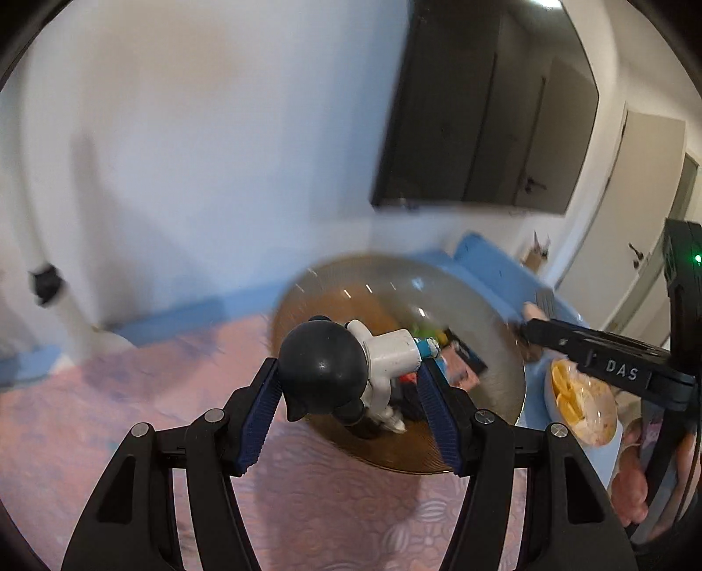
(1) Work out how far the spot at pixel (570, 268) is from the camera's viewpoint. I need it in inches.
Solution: 71.0in
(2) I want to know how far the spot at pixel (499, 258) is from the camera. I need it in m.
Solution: 0.482m
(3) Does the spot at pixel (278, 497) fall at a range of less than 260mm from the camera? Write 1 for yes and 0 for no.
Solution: 1
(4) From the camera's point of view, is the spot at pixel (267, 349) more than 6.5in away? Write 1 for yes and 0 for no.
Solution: 1
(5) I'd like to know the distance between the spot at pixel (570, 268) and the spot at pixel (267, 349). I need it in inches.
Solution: 101.7in
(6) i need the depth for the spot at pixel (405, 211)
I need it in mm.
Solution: 453mm
